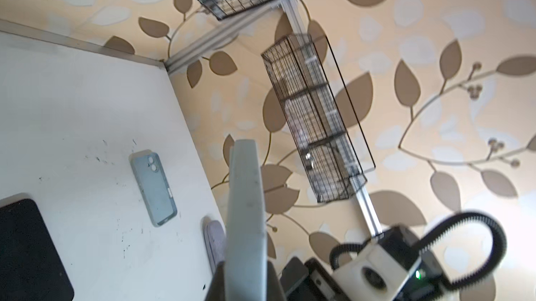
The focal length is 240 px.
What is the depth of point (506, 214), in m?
0.559
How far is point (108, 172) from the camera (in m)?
0.449
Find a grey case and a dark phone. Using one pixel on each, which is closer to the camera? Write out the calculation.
Grey case: at (147, 168), depth ≈ 53.6 cm
Dark phone: at (7, 235), depth ≈ 29.3 cm
Depths: 29.3 < 53.6
Closer to the camera: dark phone
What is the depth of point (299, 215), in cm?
73.1
